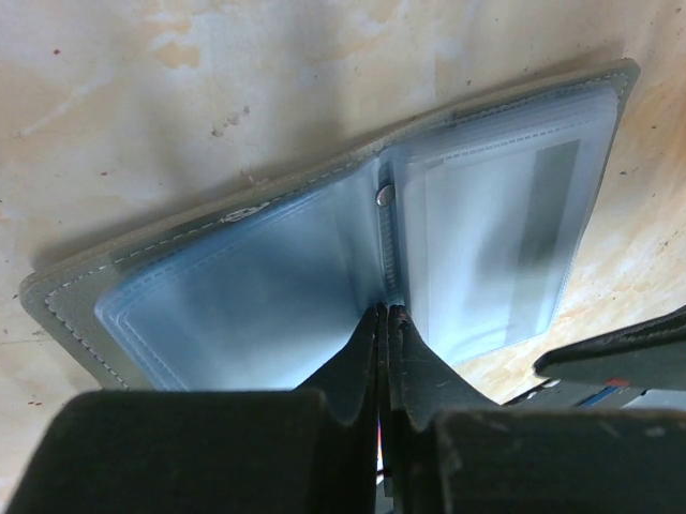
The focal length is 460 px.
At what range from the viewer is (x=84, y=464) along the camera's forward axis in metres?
0.032

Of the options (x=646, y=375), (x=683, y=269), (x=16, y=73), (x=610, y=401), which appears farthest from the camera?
(x=610, y=401)

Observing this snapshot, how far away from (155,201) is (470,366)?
163 millimetres

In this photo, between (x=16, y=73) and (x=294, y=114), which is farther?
(x=294, y=114)

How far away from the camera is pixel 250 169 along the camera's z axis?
0.103 metres

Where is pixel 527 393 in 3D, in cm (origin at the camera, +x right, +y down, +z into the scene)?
(11.3, 8.4, 27.3)

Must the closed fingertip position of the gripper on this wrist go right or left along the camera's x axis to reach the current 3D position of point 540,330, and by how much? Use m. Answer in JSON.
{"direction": "right", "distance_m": 0.063}

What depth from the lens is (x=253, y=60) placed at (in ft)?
0.293

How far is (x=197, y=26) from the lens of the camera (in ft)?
0.269

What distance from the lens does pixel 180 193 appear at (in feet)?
0.327

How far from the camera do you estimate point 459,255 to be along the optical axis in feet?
0.436

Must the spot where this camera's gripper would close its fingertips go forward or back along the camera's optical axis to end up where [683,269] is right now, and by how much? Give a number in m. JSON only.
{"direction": "forward", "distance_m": 0.119}

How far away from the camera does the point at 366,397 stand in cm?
7.9

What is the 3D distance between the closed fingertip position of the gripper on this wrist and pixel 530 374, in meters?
0.149

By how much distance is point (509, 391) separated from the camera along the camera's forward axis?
256mm

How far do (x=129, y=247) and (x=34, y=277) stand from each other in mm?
18

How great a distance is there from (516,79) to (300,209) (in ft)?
0.221

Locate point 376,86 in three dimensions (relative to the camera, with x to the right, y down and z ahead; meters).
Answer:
(0.008, -0.038, 0.103)

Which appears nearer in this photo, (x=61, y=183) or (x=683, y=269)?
(x=61, y=183)

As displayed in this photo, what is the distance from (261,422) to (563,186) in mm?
119

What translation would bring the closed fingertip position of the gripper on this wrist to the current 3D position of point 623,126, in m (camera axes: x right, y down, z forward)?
(0.083, -0.065, 0.003)

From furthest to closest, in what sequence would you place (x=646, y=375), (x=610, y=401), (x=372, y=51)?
1. (x=610, y=401)
2. (x=646, y=375)
3. (x=372, y=51)

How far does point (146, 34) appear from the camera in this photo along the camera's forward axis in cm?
8.0

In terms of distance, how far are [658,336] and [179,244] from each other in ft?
0.408

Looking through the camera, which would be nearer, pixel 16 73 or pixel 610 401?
pixel 16 73

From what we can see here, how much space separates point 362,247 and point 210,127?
0.049 m

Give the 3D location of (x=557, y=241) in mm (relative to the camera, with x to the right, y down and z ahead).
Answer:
(68, -5, 141)
